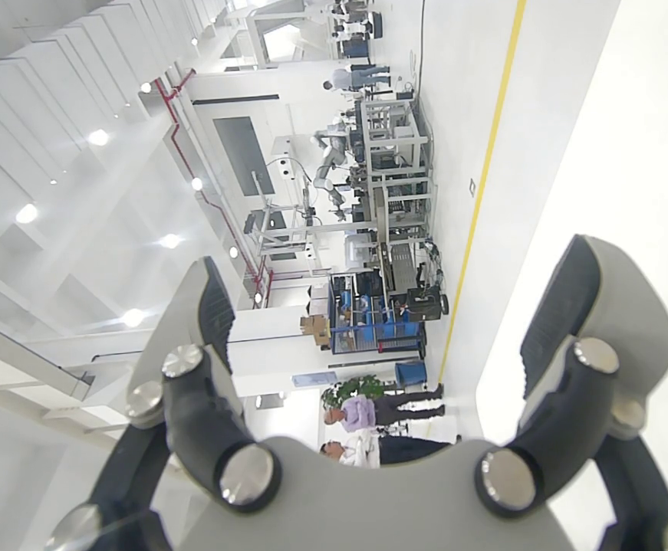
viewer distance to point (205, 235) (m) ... 5.95
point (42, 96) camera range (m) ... 2.85
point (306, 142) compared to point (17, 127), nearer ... point (17, 127)
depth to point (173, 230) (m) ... 5.31
